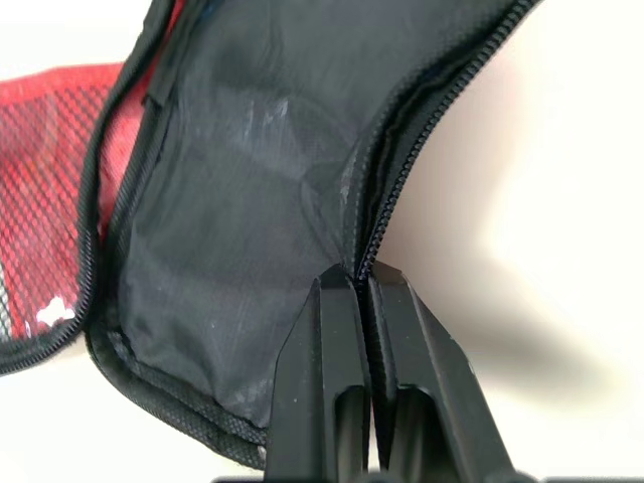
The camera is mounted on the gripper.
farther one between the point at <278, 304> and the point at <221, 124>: point at <221, 124>
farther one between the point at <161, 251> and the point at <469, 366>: point at <161, 251>
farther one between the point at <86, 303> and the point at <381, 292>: point at <86, 303>
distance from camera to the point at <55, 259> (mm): 155
